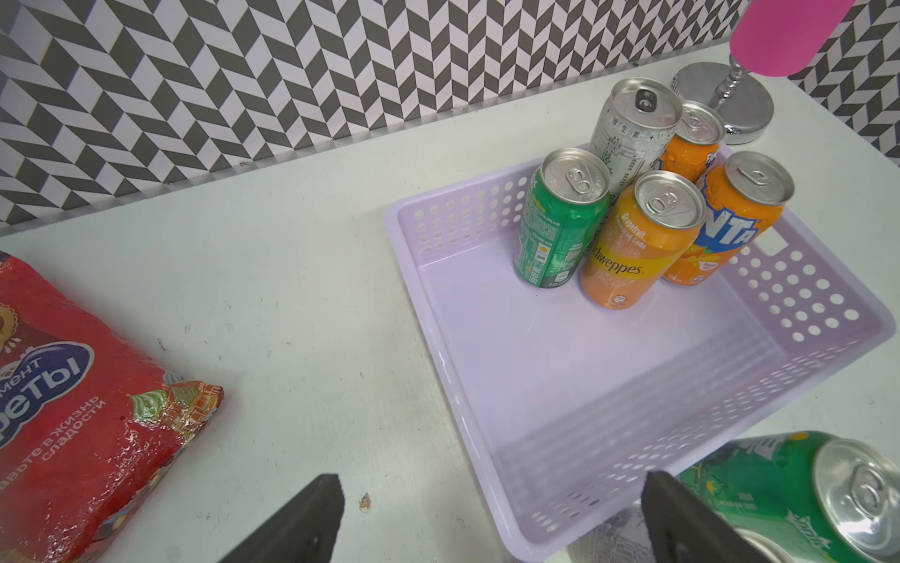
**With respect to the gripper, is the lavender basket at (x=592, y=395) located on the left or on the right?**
right

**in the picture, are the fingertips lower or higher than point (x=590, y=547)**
Higher.

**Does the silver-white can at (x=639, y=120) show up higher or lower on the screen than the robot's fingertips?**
Higher.

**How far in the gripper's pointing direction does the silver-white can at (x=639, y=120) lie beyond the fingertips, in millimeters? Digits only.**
200

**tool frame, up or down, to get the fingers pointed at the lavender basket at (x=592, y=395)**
down

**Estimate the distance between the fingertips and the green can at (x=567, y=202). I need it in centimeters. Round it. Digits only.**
20

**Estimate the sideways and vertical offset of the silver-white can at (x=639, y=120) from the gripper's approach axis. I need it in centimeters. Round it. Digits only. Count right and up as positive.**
[12, 10]

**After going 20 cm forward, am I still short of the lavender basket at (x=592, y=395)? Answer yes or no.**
No.

